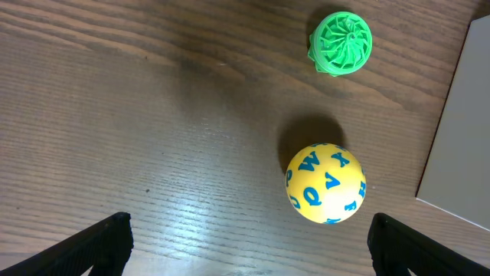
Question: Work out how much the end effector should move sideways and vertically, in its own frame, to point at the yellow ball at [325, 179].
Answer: right 5.8 cm, down 3.4 cm

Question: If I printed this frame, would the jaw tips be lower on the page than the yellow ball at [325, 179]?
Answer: yes

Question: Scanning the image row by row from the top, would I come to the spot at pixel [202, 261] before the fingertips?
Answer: no

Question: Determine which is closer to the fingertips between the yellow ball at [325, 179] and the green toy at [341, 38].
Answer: the yellow ball

